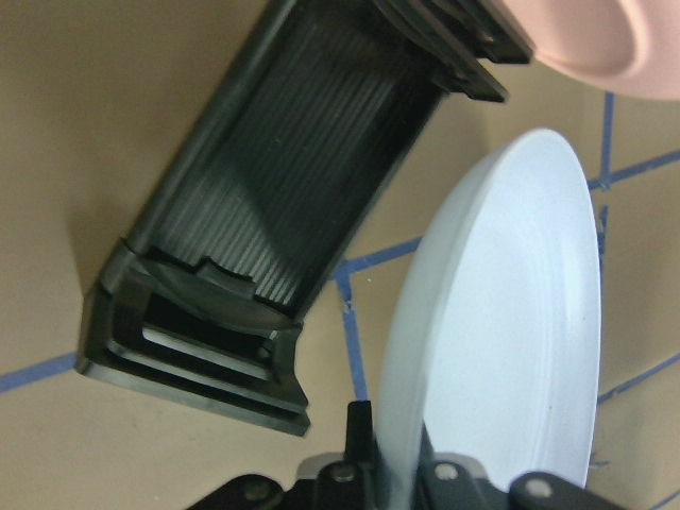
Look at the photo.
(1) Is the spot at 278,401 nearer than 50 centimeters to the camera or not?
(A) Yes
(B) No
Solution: A
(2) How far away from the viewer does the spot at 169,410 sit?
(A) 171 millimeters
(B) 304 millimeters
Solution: B
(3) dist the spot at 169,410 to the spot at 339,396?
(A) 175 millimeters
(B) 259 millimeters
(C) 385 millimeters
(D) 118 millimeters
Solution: D
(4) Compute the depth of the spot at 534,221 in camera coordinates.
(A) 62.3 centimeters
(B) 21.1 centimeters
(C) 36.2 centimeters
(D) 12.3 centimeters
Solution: B
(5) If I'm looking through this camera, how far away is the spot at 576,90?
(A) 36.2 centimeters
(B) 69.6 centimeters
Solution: A
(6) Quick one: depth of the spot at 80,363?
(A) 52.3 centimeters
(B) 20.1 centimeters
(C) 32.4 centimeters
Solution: B
